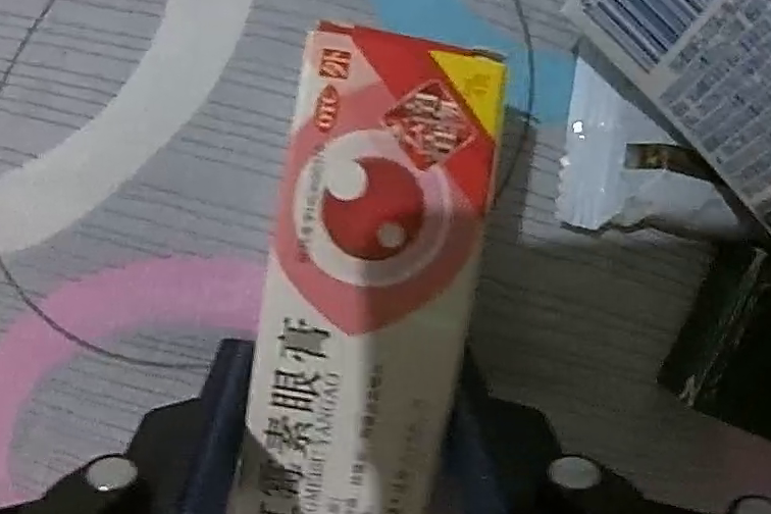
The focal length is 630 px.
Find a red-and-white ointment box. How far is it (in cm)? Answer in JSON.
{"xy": [398, 122], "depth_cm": 9.7}
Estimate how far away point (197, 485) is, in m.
0.077
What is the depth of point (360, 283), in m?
0.097
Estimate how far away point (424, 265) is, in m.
0.098
